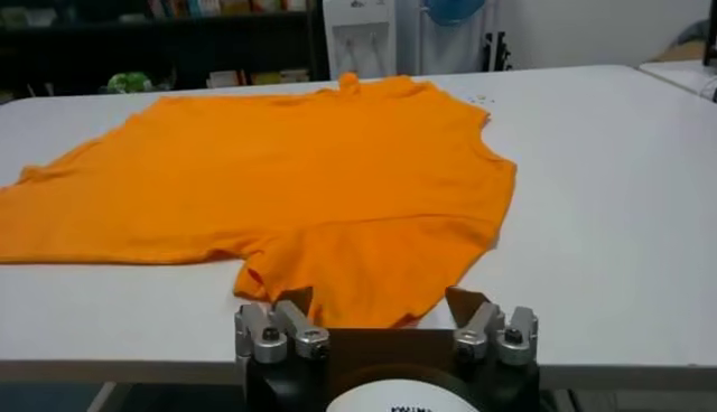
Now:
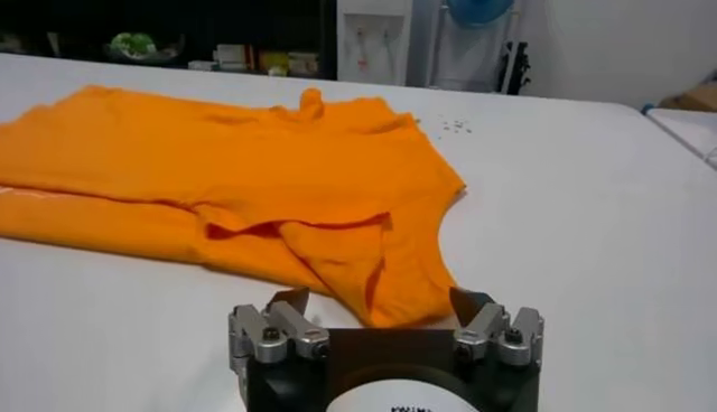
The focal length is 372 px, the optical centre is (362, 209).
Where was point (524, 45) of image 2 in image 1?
[502, 34]
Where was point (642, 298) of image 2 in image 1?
[682, 193]
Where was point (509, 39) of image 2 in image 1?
[487, 31]
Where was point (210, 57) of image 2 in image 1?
[204, 86]
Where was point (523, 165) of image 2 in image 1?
[550, 119]
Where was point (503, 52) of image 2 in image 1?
[483, 43]
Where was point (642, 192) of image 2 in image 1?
[656, 124]
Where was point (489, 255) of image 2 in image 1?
[549, 183]
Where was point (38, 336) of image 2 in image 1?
[221, 282]
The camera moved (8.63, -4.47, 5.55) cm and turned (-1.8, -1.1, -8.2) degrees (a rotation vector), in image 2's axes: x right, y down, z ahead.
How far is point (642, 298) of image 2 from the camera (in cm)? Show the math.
In image 1: (682, 193)
Lens distortion: small
Without the rotation = (682, 193) rotated by (1.8, 1.1, 8.2) degrees = (694, 228)
Disparity in y = 228 - 298 = -70 px
Pixels from centre = 228 - 209 = 19 px
Depth = (focal length * move down - pixels from centre * move ahead) / disparity = (372 * (-4.47) - 19 * 5.55) / (-70) = (-1662.84 - 105.45) / (-70) = -1768.29 / (-70) = 25.3 cm
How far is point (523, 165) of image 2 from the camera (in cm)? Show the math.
In image 1: (550, 119)
Lens distortion: small
Without the rotation = (550, 119) rotated by (1.8, 1.1, 8.2) degrees = (572, 134)
Disparity in x = 572 - 523 = 49 px
Pixels from centre = 572 - 362 = 210 px
Depth = (focal length * move right - pixels from centre * move ahead) / disparity = (372 * 8.63 - 210 * 5.55) / 49 = (3210.36 - 1165.5) / 49 = 2044.86 / 49 = 41.7 cm
